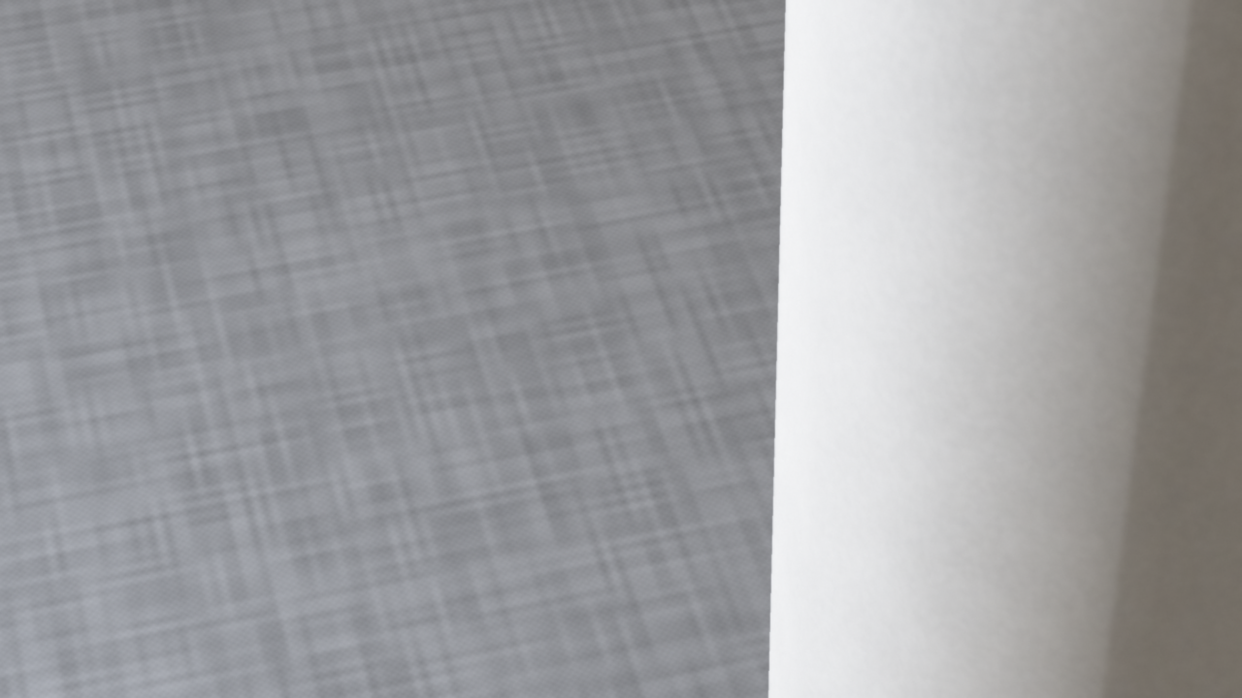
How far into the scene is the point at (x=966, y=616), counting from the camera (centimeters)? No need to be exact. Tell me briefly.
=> Its depth is about 28 centimeters.
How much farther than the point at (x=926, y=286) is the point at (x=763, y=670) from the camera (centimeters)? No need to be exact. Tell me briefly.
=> Around 75 centimeters, I think.
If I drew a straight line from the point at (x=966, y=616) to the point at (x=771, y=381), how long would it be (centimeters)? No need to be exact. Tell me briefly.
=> Roughly 82 centimeters in a straight line.
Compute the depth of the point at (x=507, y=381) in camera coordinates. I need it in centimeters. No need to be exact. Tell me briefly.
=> The point at (x=507, y=381) sits about 110 centimeters away.
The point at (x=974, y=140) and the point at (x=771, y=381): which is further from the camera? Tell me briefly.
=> The farther one is the point at (x=771, y=381).
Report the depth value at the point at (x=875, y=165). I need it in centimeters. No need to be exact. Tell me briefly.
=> Somewhere near 26 centimeters.
